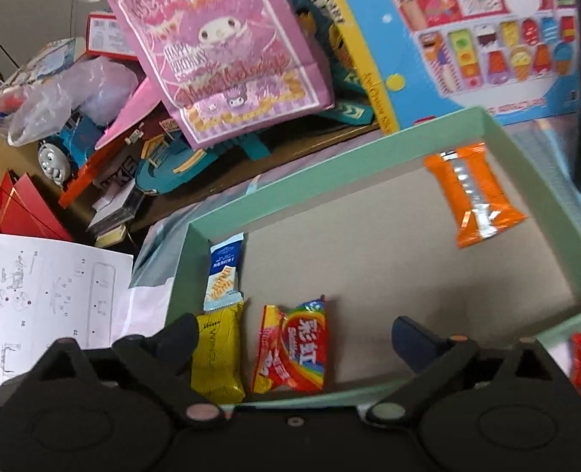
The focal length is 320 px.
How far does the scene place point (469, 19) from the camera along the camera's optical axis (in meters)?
0.226

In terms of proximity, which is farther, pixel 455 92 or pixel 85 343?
pixel 85 343

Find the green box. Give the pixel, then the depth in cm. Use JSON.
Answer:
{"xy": [525, 174], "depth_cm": 22.1}

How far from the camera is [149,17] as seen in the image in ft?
0.889

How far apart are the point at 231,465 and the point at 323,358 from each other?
0.207 meters

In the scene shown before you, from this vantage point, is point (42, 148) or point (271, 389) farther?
point (42, 148)

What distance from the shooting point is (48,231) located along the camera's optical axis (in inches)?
21.83

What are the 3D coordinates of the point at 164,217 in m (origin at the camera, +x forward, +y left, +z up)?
(0.581, 0.244, 0.036)

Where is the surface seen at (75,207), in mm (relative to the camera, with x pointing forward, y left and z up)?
(649, 530, 72)

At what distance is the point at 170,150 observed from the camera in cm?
57.4

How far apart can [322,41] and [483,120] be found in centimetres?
32.5

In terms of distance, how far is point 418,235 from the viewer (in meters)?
0.288

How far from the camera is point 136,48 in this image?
1.053ft

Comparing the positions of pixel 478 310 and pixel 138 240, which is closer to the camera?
pixel 478 310

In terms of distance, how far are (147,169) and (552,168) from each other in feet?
2.147

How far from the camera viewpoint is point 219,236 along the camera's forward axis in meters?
0.422

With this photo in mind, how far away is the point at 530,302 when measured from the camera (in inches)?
7.67

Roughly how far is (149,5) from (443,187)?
374mm
